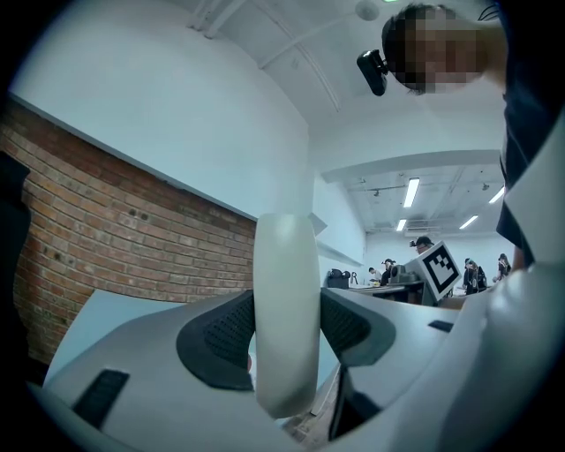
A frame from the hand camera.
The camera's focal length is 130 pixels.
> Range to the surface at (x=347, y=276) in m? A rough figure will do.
~2.7 metres
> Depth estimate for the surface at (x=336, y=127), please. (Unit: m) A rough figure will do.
~1.4 metres
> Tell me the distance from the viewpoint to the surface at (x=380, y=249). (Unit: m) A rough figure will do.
~4.9 metres
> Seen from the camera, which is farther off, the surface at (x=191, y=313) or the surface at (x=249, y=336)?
the surface at (x=249, y=336)
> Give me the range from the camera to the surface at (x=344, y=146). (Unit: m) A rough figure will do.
~1.3 metres
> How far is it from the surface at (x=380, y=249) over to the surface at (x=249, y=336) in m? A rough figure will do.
~6.4 metres
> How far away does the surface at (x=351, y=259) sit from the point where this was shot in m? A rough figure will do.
~3.2 metres
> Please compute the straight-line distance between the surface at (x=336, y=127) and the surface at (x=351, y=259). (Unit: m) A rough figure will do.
~3.0 metres
